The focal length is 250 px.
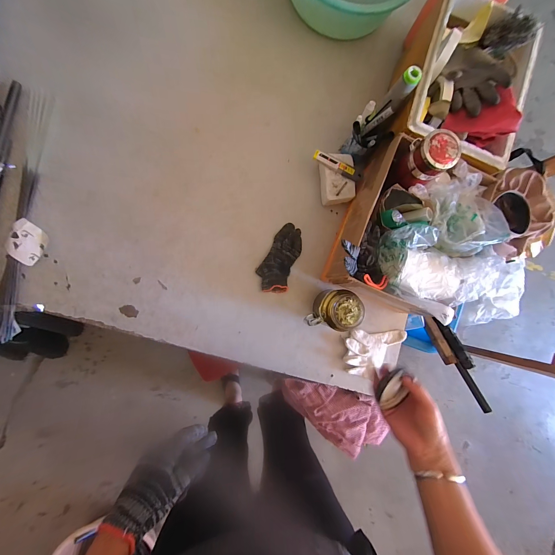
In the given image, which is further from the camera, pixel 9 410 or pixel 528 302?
pixel 528 302

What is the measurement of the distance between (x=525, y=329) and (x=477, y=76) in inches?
54.75

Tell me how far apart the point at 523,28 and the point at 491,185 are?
28.7 centimetres

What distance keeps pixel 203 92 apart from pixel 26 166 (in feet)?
1.387

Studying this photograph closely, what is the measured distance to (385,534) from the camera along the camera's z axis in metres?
1.134

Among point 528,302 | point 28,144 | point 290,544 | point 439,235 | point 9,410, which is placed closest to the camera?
point 290,544

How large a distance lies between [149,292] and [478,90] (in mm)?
796

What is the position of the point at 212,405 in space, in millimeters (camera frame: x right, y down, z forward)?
(-297, 581, 1140)

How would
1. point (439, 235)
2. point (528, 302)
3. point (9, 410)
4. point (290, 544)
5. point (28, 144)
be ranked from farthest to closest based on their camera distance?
point (528, 302) > point (9, 410) > point (28, 144) > point (439, 235) > point (290, 544)

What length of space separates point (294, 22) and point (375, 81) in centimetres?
25.7

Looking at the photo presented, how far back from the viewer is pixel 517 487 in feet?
3.953

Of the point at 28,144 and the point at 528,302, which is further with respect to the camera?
the point at 528,302

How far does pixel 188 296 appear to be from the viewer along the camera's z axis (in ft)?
1.946

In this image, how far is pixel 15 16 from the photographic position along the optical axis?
1.749 ft

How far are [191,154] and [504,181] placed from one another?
3.216 feet

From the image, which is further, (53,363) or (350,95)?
(53,363)

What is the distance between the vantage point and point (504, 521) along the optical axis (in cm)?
119.5

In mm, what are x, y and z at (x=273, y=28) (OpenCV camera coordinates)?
(-9, -629, 633)

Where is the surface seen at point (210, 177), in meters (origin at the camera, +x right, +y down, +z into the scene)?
(-0.162, -0.243, 0.606)

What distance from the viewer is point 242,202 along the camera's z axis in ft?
2.008

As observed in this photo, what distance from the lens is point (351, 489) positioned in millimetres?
1237

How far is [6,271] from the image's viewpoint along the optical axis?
1.759ft

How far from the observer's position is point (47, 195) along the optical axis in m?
0.562
